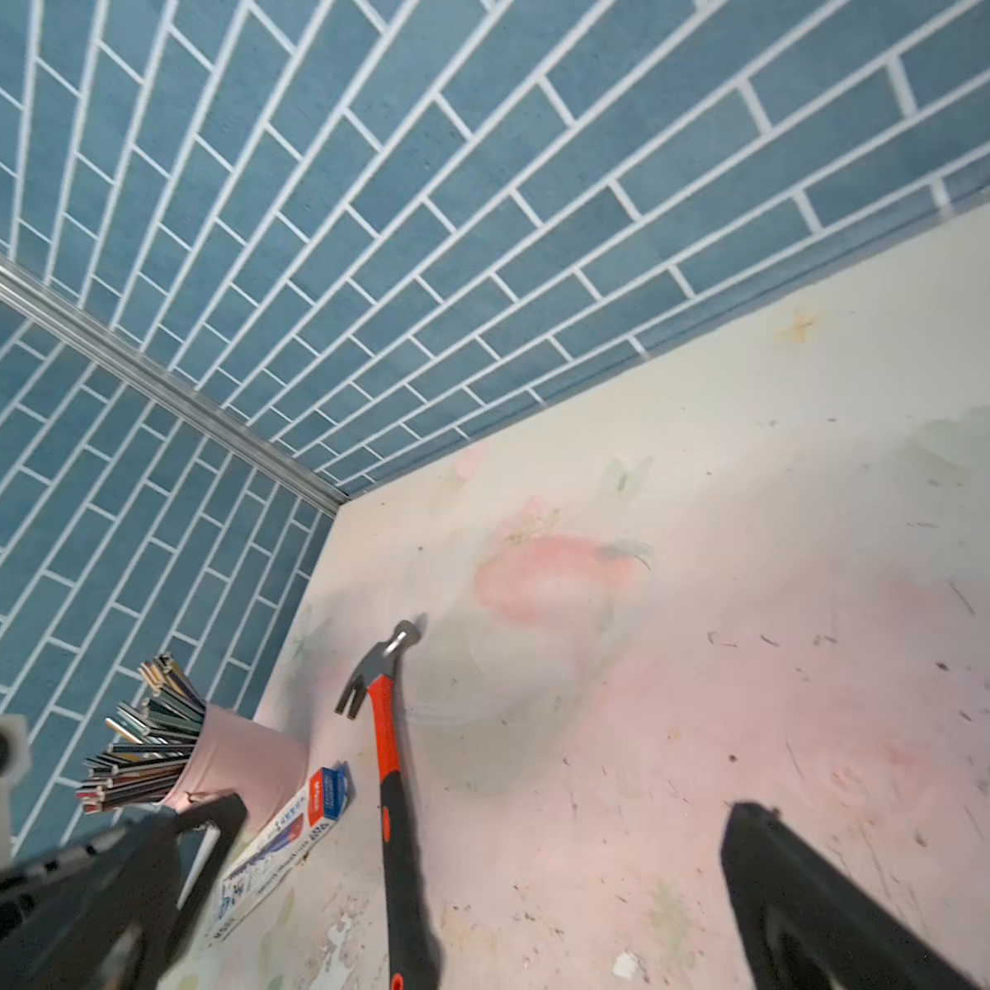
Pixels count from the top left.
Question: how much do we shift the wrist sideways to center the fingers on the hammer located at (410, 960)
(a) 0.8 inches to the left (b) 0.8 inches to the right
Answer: a

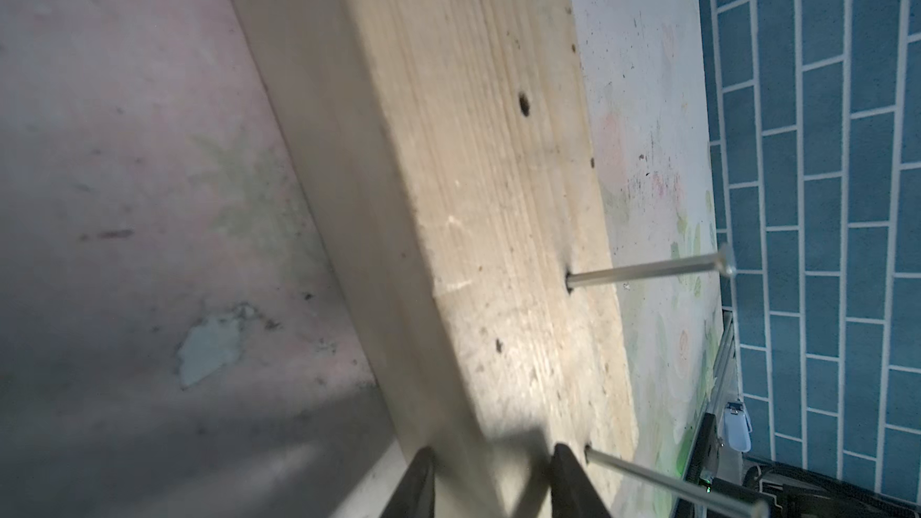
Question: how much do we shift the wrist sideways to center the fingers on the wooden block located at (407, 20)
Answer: 0.6 inches to the left

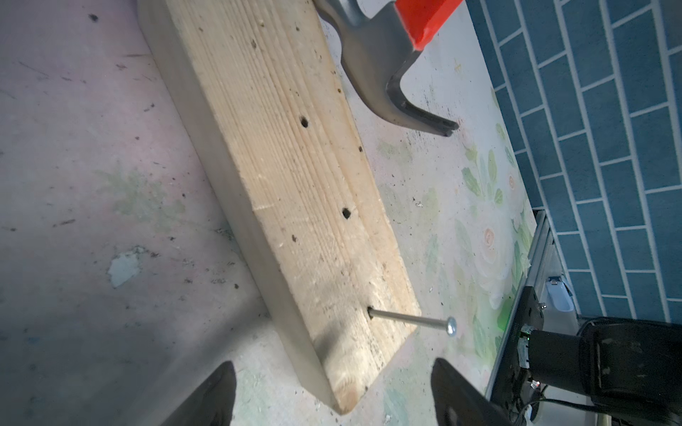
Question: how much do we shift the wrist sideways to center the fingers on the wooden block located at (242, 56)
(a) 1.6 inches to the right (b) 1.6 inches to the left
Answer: b

